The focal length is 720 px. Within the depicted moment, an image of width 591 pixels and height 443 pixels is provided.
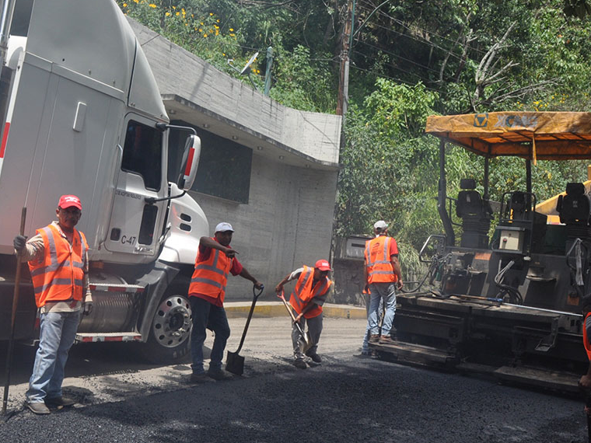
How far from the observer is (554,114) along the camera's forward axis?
823 cm

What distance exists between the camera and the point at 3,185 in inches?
213

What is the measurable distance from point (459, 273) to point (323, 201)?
7.35 meters

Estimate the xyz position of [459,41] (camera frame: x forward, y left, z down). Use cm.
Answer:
(2150, -480, -526)

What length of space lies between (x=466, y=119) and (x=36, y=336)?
18.5 ft

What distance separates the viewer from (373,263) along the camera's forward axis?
9.50 m

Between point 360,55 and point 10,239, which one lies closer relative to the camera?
point 10,239

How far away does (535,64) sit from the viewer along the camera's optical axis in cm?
2134

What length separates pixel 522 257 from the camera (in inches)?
343

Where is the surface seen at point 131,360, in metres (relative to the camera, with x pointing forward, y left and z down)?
(7.44, 1.72, 1.45)

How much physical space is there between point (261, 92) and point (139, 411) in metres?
11.6

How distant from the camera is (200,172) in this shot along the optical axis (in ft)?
43.5

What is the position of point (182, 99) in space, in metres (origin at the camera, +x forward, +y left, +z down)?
(11.04, 1.74, -1.88)

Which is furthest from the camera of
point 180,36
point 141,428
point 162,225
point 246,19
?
point 246,19

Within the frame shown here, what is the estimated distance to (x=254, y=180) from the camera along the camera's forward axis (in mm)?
14973

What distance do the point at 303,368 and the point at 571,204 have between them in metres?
3.59

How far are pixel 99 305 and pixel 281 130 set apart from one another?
975cm

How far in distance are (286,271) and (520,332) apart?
28.2 ft

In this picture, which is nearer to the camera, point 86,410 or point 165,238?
point 86,410

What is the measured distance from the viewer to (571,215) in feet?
27.6

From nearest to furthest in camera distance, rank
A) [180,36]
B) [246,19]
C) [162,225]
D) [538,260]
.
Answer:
[162,225], [538,260], [180,36], [246,19]

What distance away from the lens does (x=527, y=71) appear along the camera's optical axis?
848 inches
